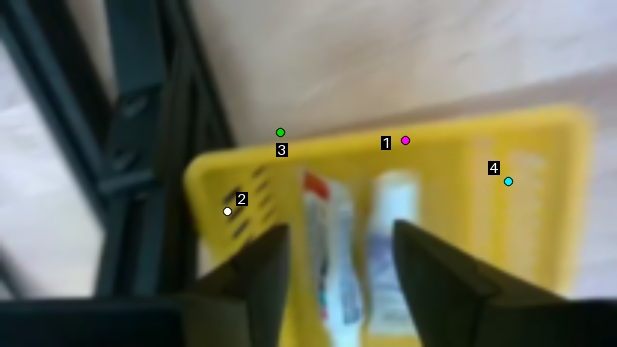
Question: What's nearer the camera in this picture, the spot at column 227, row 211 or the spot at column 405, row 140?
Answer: the spot at column 405, row 140

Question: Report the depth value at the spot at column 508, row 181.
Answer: It's roughly 15.1 centimetres from the lens.

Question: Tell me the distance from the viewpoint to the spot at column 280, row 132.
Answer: Looks like 15.9 centimetres.

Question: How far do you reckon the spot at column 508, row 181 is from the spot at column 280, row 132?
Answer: Approximately 11.5 centimetres.

